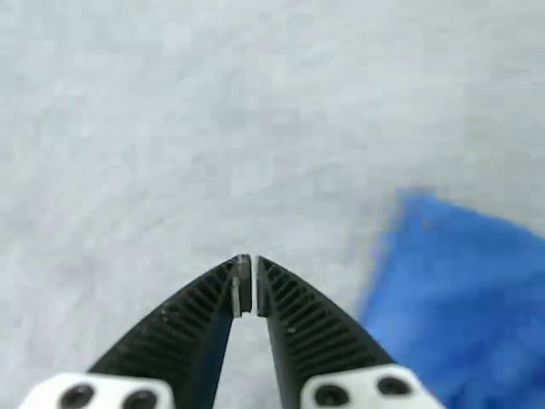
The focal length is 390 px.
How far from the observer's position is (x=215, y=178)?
252 millimetres

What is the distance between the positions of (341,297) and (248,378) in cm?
8.4

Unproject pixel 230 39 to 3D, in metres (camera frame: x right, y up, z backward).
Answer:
(-0.021, 0.102, -0.246)

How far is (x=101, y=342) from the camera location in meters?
0.261

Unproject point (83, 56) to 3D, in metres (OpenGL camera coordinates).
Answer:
(-0.114, 0.091, -0.247)

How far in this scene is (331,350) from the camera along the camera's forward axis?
0.286ft

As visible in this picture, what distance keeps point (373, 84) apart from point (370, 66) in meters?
0.012

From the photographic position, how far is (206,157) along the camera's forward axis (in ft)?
0.825

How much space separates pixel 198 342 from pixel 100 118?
20.2 cm

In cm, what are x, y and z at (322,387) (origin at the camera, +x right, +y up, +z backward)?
(1.1, -3.5, -7.3)

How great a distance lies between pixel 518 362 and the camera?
9.71 inches

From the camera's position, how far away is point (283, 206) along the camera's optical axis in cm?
25.3

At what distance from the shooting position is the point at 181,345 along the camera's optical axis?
88mm

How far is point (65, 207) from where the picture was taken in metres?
0.253

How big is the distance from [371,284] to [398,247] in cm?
3.0

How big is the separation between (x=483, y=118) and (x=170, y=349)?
246mm

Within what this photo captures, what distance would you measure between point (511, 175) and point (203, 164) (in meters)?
0.201

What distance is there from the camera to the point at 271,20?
246mm
